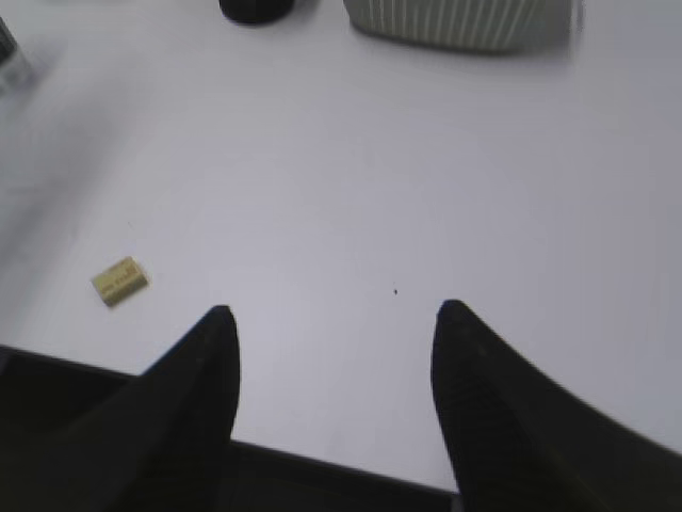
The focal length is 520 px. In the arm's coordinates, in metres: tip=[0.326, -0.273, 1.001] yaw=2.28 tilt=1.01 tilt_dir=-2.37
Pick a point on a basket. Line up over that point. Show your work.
Basket: at (457, 21)
Spot straight below the gripper: (367, 486)
Offset right in the image ~ 0.092 m
Offset up in the image ~ 0.344 m
Image right, in the arm's axes = (cos(yaw), sin(yaw)) = (cos(2.28), sin(2.28)) = (-0.651, 0.759)
Image up, in the arm's axes = (-sin(yaw), cos(yaw)) = (-0.759, -0.651)
Move = offset right * image right + offset up * image up = 0.092 * (-0.651, 0.759) + 0.344 * (-0.759, -0.651) = (-0.321, -0.154) m
Target = tip + move = (0.326, -0.273) + (-0.321, -0.154) = (0.005, -0.427) m
Distance to move = sqrt((-0.321)**2 + (-0.154)**2) = 0.356 m
Already lined up (within 0.02 m)? 0.356 >= 0.02, so no
